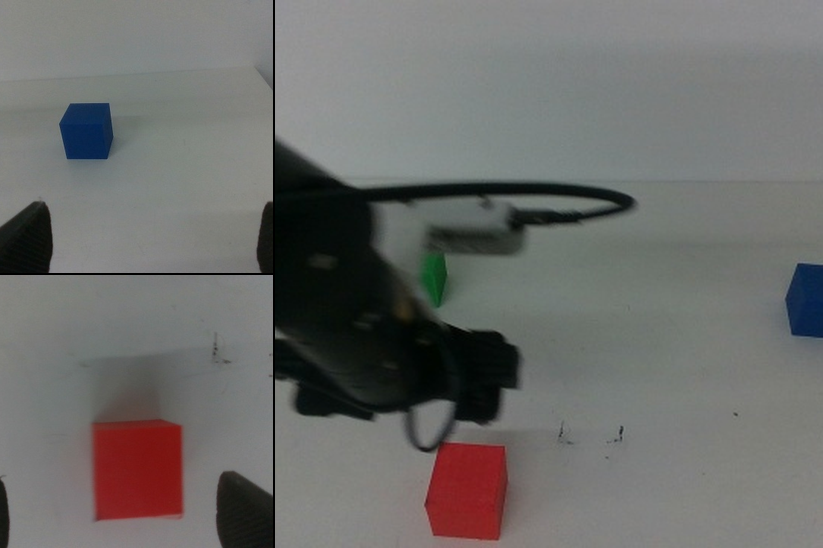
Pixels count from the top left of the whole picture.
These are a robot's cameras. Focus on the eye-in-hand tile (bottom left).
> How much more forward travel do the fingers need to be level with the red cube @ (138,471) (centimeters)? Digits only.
5.3
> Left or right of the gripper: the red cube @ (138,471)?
right
